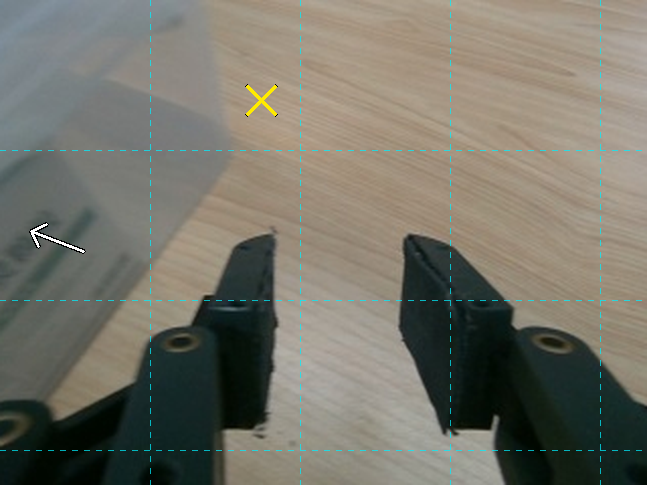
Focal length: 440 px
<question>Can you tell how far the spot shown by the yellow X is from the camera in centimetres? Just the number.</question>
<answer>24.1</answer>
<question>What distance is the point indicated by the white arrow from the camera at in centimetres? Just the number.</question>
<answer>12.3</answer>
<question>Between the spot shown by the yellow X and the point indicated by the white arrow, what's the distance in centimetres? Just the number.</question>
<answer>14.9</answer>
